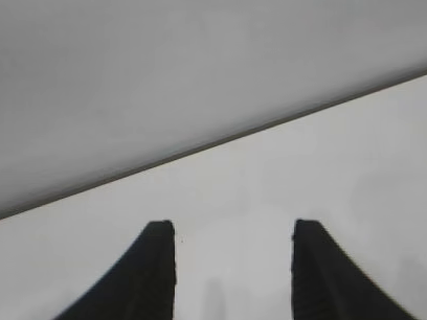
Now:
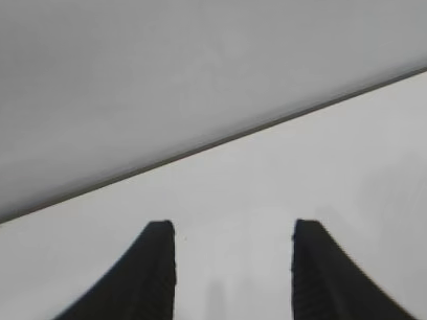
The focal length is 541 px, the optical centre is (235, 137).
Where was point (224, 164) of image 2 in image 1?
[220, 165]
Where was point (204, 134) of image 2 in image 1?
[200, 135]
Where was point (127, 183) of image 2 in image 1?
[121, 183]
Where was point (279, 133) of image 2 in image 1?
[276, 135]
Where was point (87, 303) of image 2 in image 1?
on the gripper
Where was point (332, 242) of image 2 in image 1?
on the gripper
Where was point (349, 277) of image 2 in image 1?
on the gripper
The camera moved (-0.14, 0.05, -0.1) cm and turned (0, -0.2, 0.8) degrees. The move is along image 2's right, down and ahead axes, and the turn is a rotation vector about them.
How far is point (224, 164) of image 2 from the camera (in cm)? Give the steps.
In image 1: (220, 165)
Lens distortion: small
Corrected for the turn = (220, 165) rotated by (0, 0.2, -0.8) degrees = (222, 165)
Shift in x = 222 - 224 = -2 px, too small to triangulate
Depth ≈ 31.9 cm
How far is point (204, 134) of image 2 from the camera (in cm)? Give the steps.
In image 1: (200, 135)
Lens distortion: small
Corrected for the turn = (200, 135) rotated by (0, 0.2, -0.8) degrees = (202, 135)
Shift in x = 202 - 204 = -2 px, too small to triangulate
Depth ≈ 33.4 cm
